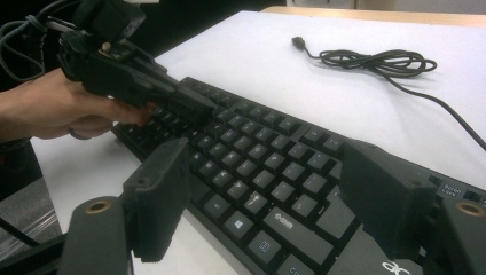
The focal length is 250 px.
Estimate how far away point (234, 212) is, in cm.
18.0
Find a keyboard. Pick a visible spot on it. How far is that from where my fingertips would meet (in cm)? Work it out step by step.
Where the fingertips would meet: at (262, 152), depth ≈ 11.2 cm
Keyboard: at (267, 204), depth ≈ 17.7 cm
Ahead = object depth - fingertip depth = 17.7 - 11.2 = 6.5 cm
Right of the fingertips ≈ 0.9 cm
Down from the fingertips ≈ 4.1 cm
Total distance = sqrt(ahead^2 + right^2 + down^2) = sqrt(6.5^2 + 0.9^2 + 4.1^2) = 7.7 cm
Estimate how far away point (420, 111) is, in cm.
23.4
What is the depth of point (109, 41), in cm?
21.9
